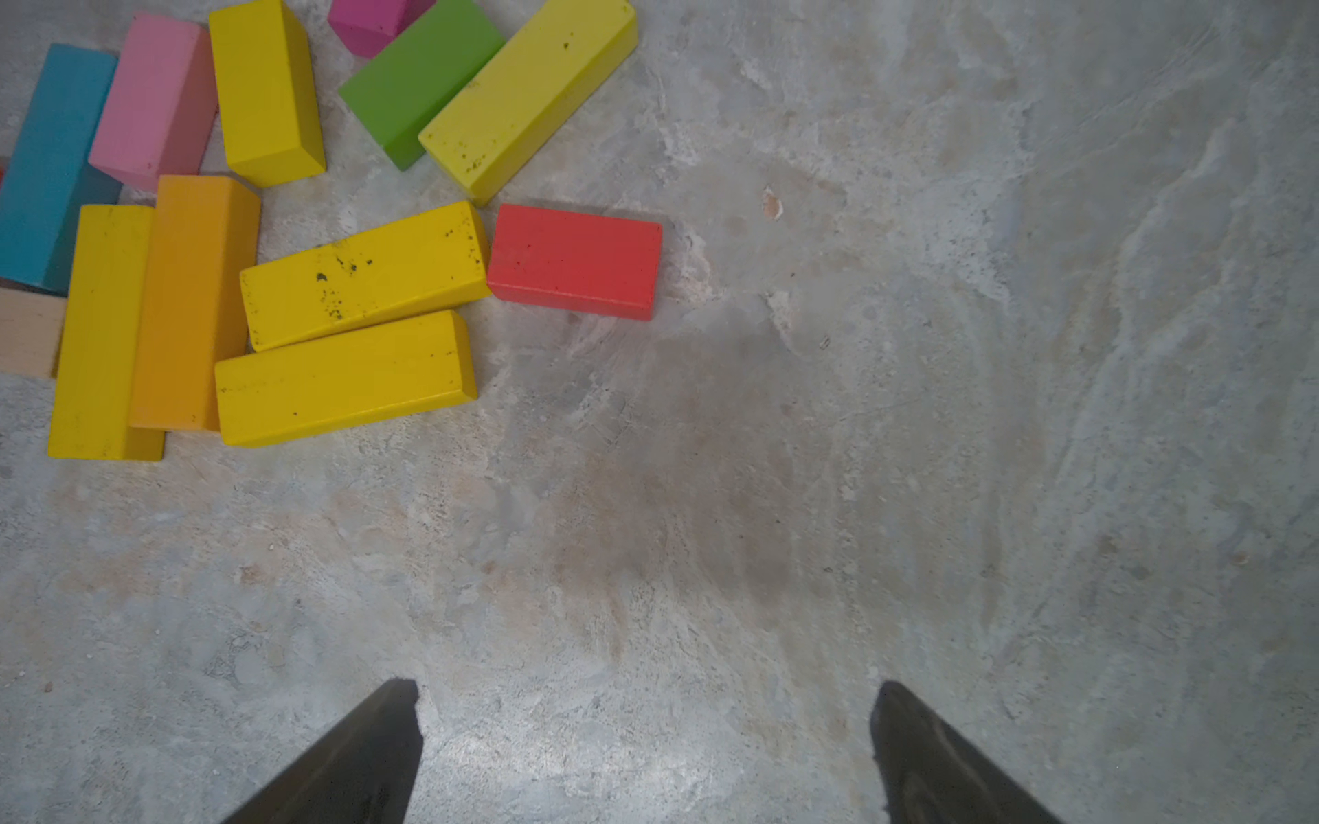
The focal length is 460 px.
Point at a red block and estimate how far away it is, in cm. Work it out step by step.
Location: (575, 259)
Endpoints: (493, 249), (657, 273)
Span in pixels = sqrt((657 - 493)^2 + (273 - 249)^2) = 166 px
Actual span ≈ 6.1 cm
Depth = focal length * actual span / span in pixels = 460 * 6.1 / 166 = 16.9 cm
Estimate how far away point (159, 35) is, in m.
0.183
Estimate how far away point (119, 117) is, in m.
0.180
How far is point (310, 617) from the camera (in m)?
0.175
